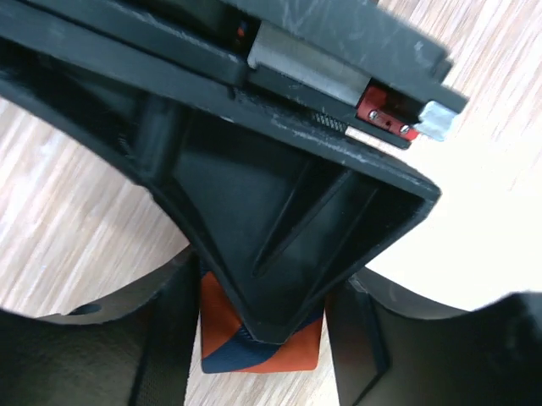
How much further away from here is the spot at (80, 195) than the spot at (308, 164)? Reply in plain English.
It's 7.7 centimetres farther away.
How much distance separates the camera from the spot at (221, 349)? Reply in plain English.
Depth: 12.1 centimetres.
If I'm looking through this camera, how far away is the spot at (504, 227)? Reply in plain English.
16.2 centimetres from the camera.
